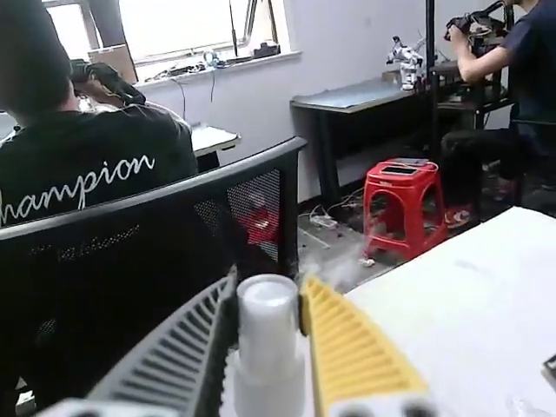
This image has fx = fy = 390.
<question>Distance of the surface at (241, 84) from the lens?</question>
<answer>197 centimeters</answer>
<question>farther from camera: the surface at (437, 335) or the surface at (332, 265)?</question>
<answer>the surface at (332, 265)</answer>
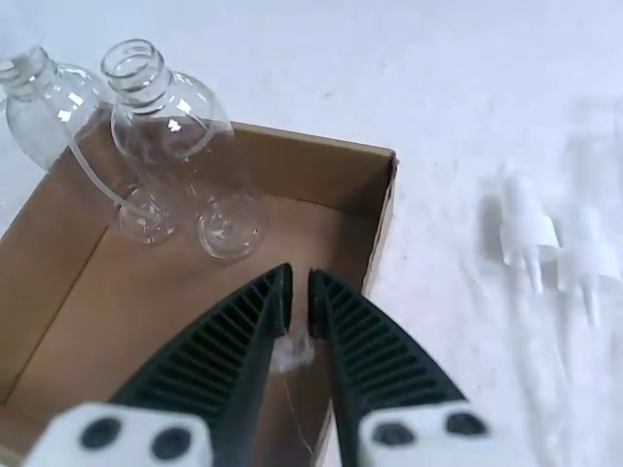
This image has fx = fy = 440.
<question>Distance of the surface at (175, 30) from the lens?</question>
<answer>34 centimeters</answer>
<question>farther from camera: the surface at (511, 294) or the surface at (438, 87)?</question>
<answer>the surface at (438, 87)</answer>
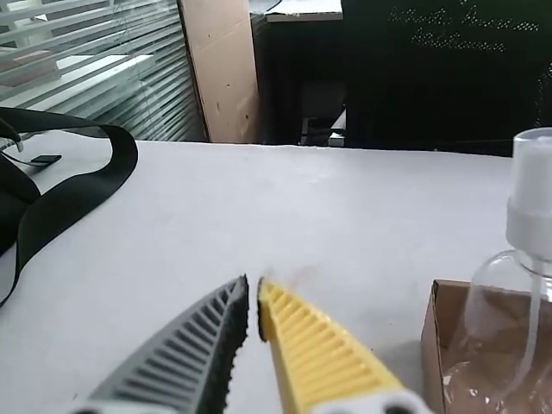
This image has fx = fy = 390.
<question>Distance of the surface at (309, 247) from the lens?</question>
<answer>27 centimeters</answer>
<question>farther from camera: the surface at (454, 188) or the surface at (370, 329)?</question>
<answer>the surface at (454, 188)</answer>
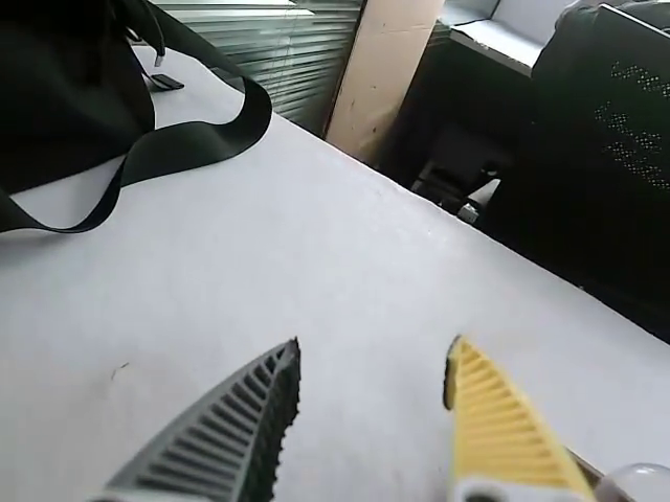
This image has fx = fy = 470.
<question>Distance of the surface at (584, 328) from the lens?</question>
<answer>34 centimeters</answer>
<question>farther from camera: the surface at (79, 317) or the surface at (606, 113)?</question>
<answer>the surface at (606, 113)</answer>
